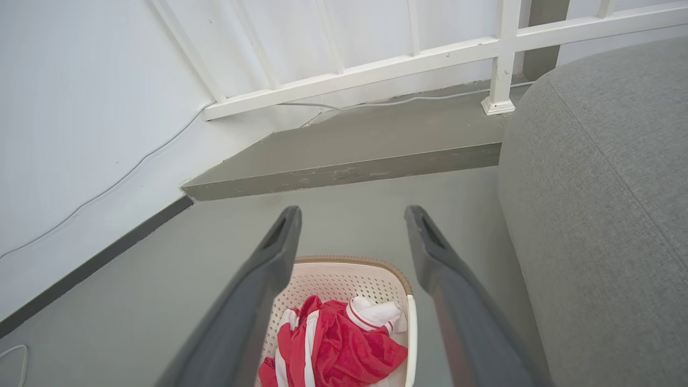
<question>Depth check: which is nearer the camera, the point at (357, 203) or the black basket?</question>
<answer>Not found</answer>
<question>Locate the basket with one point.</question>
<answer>(344, 277)</answer>
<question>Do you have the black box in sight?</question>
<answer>No</answer>
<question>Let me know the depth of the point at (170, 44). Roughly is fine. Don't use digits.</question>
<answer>Seventy centimetres</answer>
